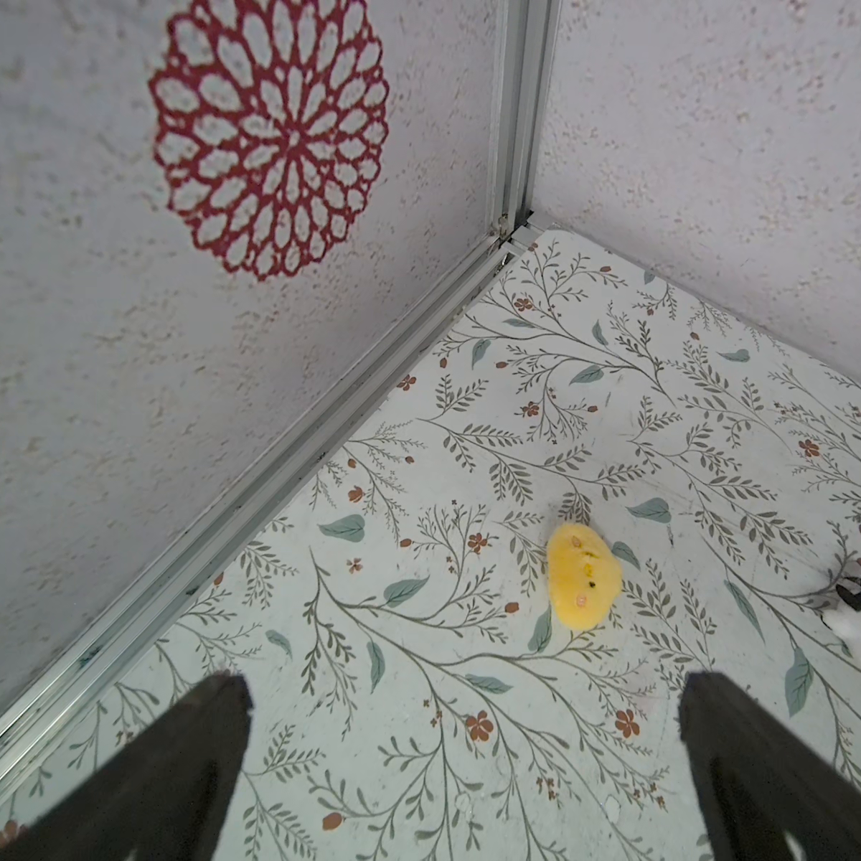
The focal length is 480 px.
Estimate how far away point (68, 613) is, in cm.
33.7
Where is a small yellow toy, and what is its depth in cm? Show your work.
Position in the image: (584, 569)
Endpoints: (547, 577), (621, 577)
Apparent size = 621 - 547 = 74 px
Physical size ≈ 4.7 cm
Depth = focal length · physical size / apparent size = 480 · 4.7 / 74 = 30.5 cm
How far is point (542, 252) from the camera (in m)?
0.48
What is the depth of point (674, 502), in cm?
35.8
